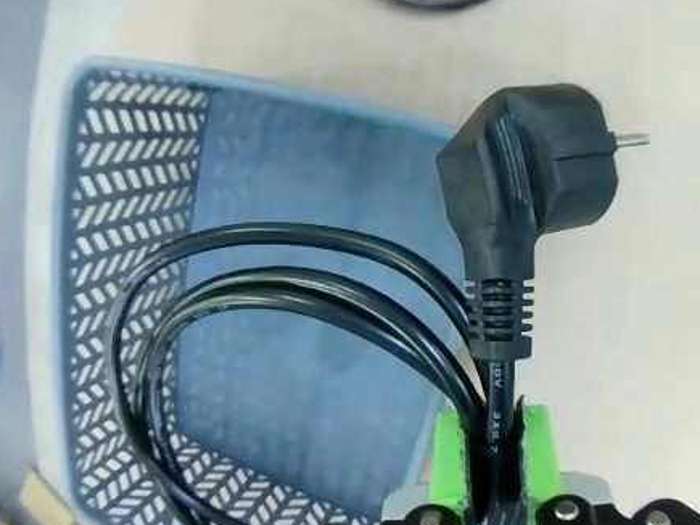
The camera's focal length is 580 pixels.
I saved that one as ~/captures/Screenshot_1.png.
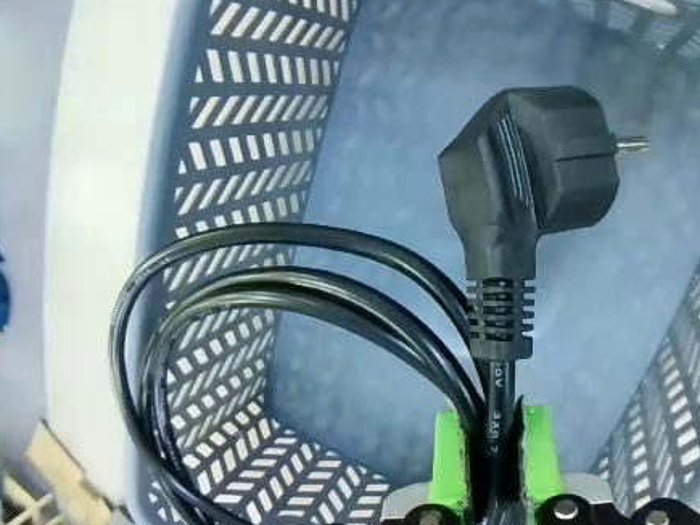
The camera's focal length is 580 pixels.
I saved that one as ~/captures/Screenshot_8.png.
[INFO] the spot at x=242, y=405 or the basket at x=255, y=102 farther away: the spot at x=242, y=405
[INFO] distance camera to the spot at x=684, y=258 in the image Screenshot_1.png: 1.0 feet
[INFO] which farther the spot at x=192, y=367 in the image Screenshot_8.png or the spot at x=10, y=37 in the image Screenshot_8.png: the spot at x=10, y=37 in the image Screenshot_8.png
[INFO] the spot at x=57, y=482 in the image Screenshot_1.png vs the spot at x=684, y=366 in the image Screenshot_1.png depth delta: 6.0 feet
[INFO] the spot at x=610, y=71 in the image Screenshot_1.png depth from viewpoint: 1.0 feet
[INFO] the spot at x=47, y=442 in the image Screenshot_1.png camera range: 6.9 feet
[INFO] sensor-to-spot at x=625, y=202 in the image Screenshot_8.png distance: 0.8 feet
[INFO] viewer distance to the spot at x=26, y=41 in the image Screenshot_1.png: 5.5 feet
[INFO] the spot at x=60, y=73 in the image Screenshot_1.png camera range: 5.4 feet
